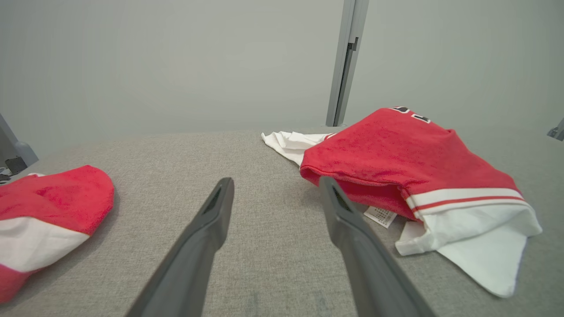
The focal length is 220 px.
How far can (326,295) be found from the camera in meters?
0.160

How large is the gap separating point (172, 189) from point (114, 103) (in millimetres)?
530

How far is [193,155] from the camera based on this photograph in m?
0.318

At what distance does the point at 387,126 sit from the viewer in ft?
0.677

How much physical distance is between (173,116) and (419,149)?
0.647 metres

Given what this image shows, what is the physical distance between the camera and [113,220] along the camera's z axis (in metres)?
0.213

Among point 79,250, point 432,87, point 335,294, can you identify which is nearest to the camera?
point 335,294

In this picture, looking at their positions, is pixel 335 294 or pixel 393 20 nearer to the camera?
pixel 335 294

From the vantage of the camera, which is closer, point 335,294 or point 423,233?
point 335,294

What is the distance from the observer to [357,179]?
19.3cm

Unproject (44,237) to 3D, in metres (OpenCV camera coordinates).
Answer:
(-0.183, 0.052, 0.156)

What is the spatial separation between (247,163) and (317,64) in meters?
0.460

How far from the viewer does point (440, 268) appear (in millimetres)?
178

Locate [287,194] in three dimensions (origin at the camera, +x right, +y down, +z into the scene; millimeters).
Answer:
(7, 28, 245)

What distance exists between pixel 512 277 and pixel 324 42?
614 millimetres

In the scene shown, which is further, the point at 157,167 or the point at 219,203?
the point at 157,167

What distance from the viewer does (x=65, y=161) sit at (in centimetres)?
31.3

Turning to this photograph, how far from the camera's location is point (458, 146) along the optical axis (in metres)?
0.214

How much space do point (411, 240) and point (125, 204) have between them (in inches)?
11.22

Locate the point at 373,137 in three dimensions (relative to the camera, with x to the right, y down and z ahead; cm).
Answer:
(8.8, -3.1, 20.4)

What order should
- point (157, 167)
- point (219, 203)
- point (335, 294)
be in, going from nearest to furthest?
1. point (219, 203)
2. point (335, 294)
3. point (157, 167)

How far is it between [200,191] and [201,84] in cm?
46.3

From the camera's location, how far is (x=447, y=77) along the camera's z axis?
0.688m
